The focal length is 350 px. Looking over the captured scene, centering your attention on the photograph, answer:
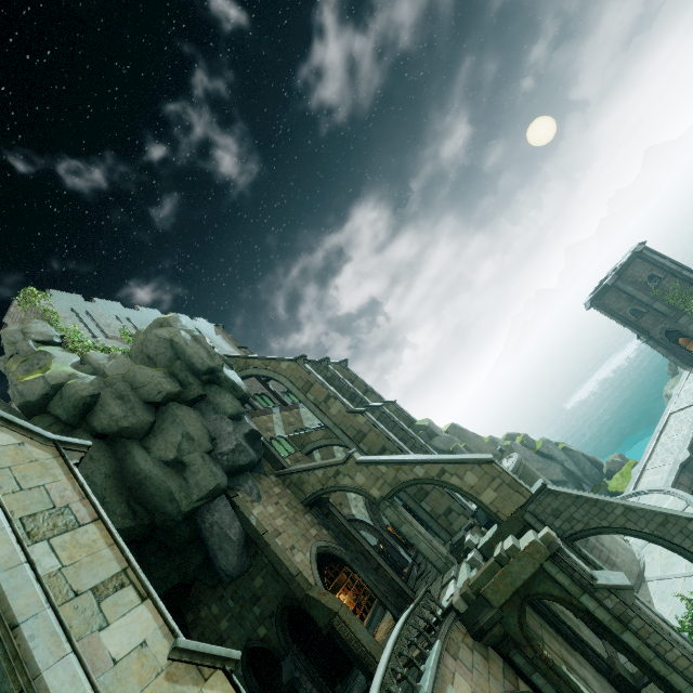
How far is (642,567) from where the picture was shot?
62.4 feet

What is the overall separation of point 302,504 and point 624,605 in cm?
1504

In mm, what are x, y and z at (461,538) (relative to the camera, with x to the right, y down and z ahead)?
(6615, 11024, 19875)

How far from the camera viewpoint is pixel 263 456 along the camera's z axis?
22266mm

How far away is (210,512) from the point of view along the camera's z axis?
17062mm

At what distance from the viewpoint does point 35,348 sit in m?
19.9

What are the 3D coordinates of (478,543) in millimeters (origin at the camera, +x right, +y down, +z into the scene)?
(6633, 9908, 17469)

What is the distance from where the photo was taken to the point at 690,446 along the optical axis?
23094 millimetres

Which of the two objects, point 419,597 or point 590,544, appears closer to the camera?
point 419,597

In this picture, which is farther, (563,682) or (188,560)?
(188,560)

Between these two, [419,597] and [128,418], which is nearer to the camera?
[419,597]

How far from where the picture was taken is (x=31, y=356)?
19391 mm

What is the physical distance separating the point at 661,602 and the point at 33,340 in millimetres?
35937

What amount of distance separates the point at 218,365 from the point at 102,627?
1563 centimetres

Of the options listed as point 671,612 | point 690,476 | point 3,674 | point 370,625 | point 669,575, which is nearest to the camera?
point 3,674

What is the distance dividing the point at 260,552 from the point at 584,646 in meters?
15.2

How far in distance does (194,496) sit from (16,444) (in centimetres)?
995

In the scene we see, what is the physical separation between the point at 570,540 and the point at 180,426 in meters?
19.6

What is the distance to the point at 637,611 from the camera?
38.1 feet

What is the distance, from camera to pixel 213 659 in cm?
690

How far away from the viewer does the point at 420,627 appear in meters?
12.2

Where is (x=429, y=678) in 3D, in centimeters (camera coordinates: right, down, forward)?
(244, 978, 1021)

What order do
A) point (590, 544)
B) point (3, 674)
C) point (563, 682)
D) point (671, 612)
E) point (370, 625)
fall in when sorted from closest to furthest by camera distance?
1. point (3, 674)
2. point (563, 682)
3. point (671, 612)
4. point (590, 544)
5. point (370, 625)
